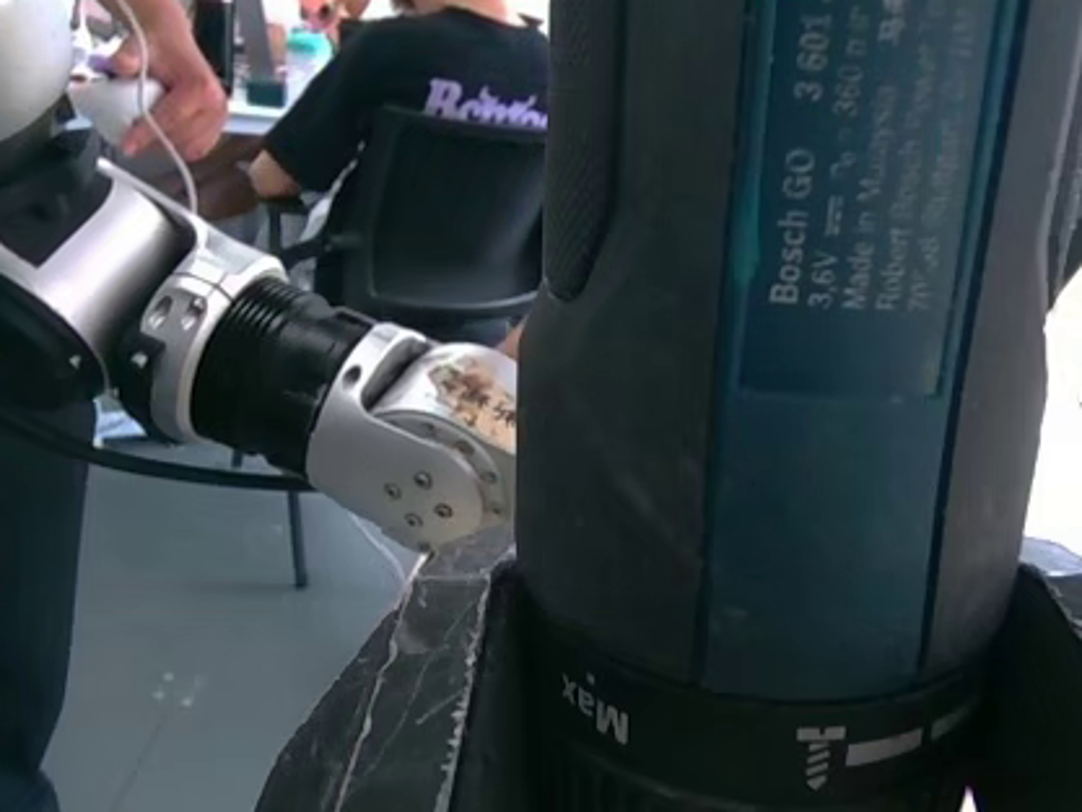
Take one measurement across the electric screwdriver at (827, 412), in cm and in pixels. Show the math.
Physical size: about 3.6 cm
Endpoints: (521, 391), (1039, 427)
Size in the image = sqrt((1039 - 521)^2 + (427 - 391)^2) = 519 px
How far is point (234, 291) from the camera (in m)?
0.302
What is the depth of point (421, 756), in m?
0.061
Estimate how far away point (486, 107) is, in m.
1.468
